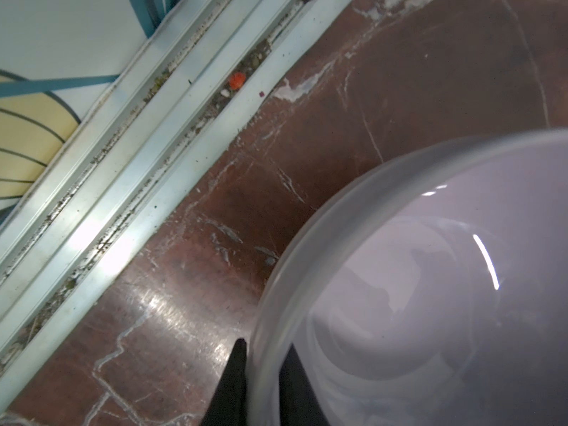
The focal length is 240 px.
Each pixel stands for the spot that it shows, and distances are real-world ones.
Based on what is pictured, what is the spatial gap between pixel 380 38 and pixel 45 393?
0.758ft

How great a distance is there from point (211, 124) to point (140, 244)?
0.221 ft

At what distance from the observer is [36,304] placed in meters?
0.123

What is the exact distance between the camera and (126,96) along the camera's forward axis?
138 mm

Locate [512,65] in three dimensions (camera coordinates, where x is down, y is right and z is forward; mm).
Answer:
(-69, 113, 130)

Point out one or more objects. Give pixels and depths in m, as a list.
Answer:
- aluminium edge rail [98,206]: 0.120 m

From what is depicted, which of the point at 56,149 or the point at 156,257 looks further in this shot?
the point at 56,149

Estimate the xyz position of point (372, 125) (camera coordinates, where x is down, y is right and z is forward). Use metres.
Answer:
(-0.040, 0.042, 0.121)

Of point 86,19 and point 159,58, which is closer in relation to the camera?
point 86,19

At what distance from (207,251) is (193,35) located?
121 mm

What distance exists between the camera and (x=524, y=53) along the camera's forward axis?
0.426ft

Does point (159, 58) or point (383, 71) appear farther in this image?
point (159, 58)

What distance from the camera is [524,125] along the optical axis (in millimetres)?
137

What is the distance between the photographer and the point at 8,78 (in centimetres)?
8.2

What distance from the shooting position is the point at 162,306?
0.379 ft

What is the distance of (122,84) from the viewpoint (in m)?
0.136

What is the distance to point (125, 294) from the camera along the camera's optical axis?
0.363 ft

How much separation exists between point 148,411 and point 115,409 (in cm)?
1.7
